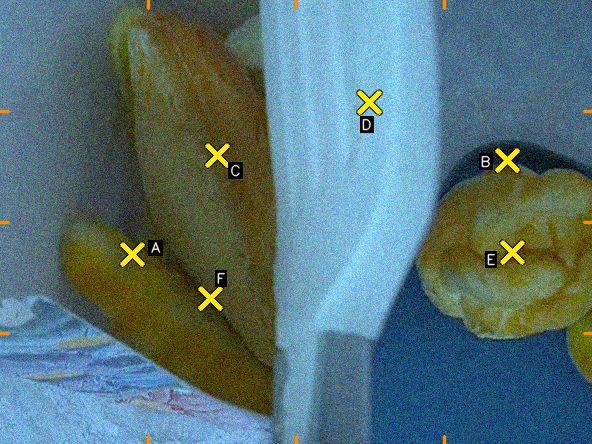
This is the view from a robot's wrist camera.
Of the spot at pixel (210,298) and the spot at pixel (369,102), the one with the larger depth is the spot at pixel (210,298).
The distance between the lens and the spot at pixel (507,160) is 418 mm.
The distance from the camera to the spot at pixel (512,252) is 354 mm.
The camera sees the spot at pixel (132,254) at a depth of 262 mm.
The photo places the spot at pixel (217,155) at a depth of 243 mm.
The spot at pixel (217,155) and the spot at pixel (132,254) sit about 58 mm from each other.
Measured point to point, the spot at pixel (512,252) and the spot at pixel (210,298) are 162 mm apart.
